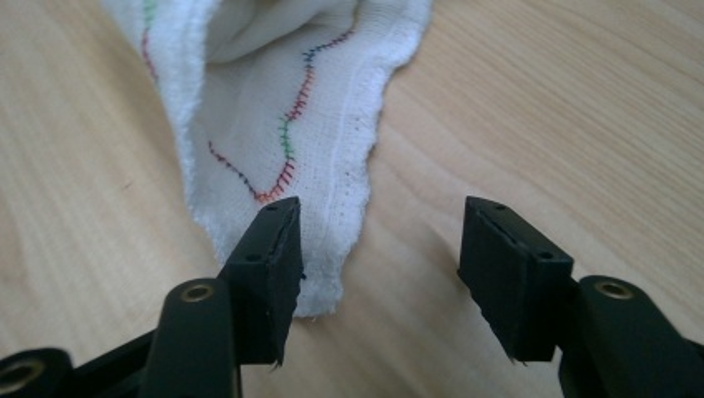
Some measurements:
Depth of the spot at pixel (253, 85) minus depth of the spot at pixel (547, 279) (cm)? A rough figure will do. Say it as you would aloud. six centimetres
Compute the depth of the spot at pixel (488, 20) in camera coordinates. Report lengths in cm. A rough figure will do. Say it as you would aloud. fifteen centimetres
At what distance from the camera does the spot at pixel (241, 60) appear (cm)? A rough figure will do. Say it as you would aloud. twelve centimetres
